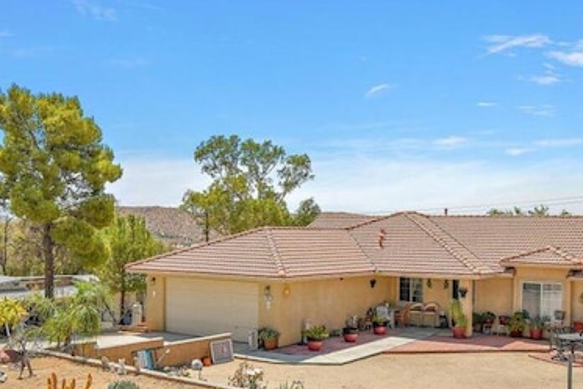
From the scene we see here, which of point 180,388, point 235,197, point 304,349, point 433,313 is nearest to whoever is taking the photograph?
point 180,388

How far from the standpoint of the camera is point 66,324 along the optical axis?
77.3ft

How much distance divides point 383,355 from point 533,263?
755 cm

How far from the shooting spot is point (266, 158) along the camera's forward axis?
53.7 metres

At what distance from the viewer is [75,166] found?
1284 inches

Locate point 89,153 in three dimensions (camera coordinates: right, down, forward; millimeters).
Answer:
(-8838, -1752, 33705)

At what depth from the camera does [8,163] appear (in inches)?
1265

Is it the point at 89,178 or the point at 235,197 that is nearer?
the point at 89,178

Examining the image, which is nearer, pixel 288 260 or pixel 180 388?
pixel 180 388

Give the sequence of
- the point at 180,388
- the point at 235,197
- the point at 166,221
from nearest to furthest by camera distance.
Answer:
the point at 180,388 → the point at 235,197 → the point at 166,221

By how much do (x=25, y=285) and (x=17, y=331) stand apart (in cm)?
1164

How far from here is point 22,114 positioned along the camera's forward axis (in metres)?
32.4

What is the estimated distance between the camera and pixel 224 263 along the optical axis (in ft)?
91.7

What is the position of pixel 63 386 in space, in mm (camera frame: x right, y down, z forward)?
(-5308, 4486, 17557)

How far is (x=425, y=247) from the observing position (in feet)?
103

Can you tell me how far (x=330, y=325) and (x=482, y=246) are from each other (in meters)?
8.34

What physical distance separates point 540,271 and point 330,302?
818cm

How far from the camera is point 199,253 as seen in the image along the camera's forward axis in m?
29.7

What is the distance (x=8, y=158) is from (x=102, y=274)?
6736 millimetres

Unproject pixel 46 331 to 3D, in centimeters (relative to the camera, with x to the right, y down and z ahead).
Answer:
(-751, 423, 2323)

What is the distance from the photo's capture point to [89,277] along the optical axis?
3852 centimetres

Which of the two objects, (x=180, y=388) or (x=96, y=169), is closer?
(x=180, y=388)

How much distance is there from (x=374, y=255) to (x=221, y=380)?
12828 mm
